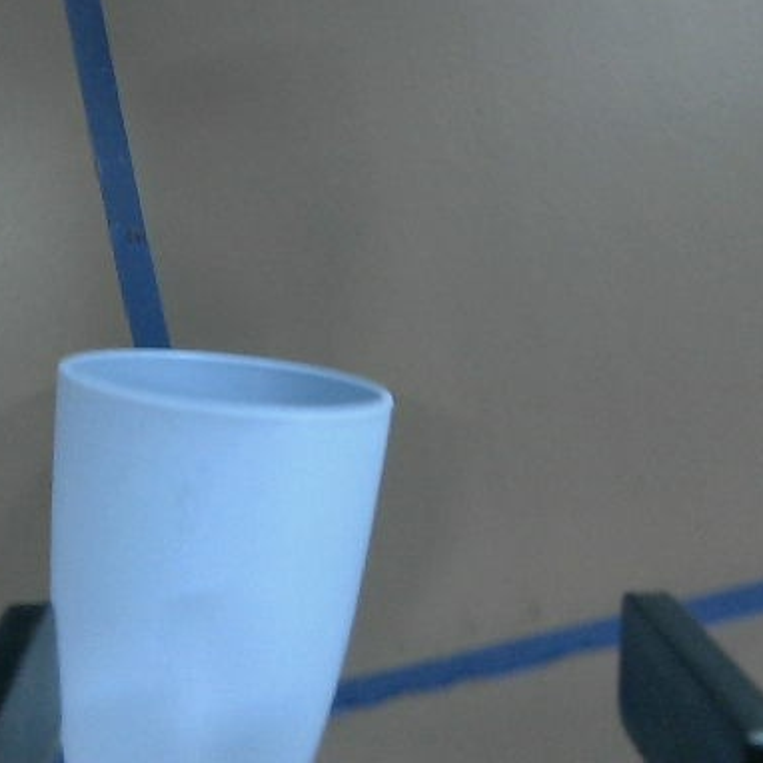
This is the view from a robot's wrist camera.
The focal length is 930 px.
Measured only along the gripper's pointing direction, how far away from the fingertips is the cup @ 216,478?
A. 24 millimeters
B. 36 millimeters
A. 24 millimeters
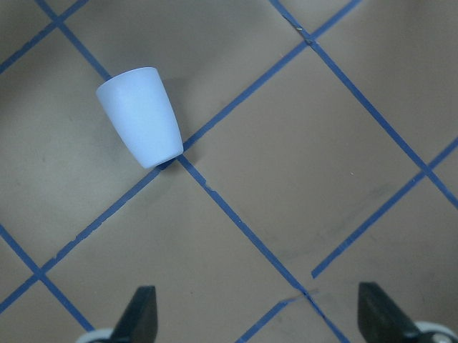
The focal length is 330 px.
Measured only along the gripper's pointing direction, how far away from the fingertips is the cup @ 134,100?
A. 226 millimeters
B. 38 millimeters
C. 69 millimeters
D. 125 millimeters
A. 226 millimeters
